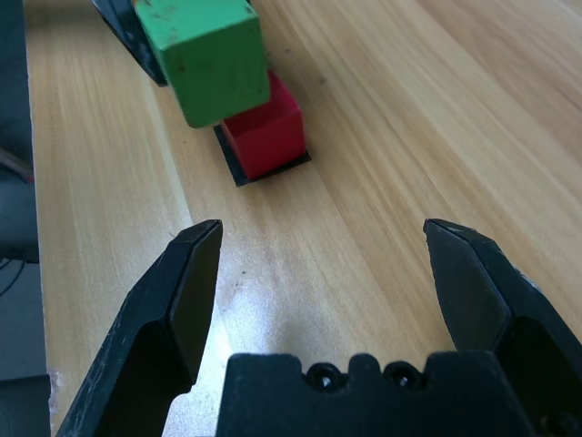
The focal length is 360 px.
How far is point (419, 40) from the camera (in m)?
0.261
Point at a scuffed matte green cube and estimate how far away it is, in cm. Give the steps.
Position in the image: (206, 41)
Edges: (162, 67), (259, 28)
Size in pixels = √((259 − 162)² + (67 − 28)²) = 105 px
Real size ≈ 4.0 cm
Depth = focal length × real size / size in pixels = 360 × 4.0 / 105 = 13.7 cm
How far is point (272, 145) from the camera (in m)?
0.200
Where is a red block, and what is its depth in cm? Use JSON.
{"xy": [265, 137], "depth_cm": 19.3}
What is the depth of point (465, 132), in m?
0.218
